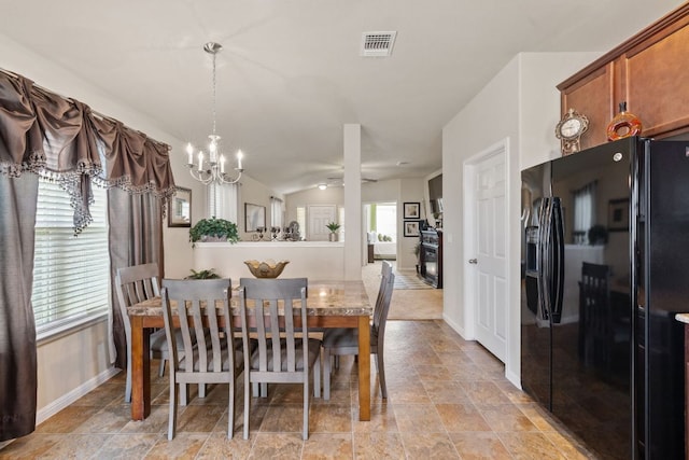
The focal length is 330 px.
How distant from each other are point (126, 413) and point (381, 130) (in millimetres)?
3883

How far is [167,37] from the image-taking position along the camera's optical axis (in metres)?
2.15

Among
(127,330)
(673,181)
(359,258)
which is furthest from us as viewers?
(359,258)

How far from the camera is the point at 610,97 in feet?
6.77

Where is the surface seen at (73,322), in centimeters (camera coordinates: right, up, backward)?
(-206, -71, -253)

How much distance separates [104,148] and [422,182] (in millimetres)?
7663

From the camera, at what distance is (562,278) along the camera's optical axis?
1996mm

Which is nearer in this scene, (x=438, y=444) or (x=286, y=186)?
(x=438, y=444)

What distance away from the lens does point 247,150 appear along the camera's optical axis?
5.06 m

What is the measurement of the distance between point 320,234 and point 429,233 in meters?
4.53

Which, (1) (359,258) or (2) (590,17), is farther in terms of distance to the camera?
(1) (359,258)

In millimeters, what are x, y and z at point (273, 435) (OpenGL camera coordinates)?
(-437, -1275, -2059)

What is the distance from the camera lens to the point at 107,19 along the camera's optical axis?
6.39 feet

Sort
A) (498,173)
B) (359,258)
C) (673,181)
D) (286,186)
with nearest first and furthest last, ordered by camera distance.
(673,181) < (498,173) < (359,258) < (286,186)

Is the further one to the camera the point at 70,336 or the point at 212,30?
the point at 70,336

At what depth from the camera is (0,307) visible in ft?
6.06

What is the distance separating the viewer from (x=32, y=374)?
1989mm

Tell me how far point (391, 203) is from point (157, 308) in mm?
8011

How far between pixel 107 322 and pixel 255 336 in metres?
1.30

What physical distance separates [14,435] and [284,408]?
1546 mm

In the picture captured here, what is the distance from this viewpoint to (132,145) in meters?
2.87

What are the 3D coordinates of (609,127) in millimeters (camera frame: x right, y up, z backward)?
(1546, 596, -1934)

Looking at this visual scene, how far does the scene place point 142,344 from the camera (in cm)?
220
